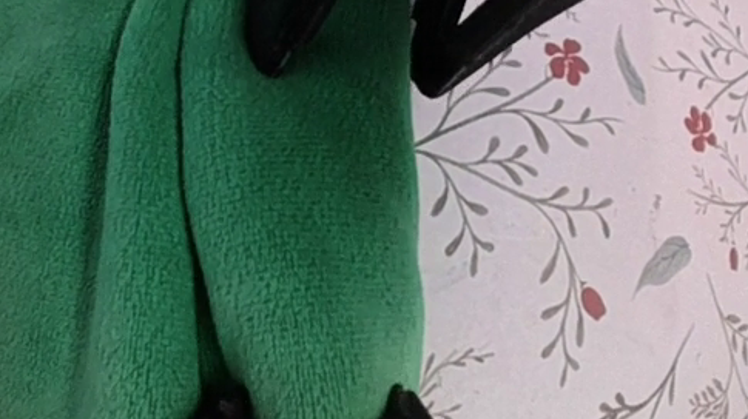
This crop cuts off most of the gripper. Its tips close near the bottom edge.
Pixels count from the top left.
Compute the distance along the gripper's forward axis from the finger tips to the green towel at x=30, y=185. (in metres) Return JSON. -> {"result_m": 0.030}
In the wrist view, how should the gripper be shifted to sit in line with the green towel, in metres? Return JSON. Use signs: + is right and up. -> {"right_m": -0.065, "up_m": 0.033}
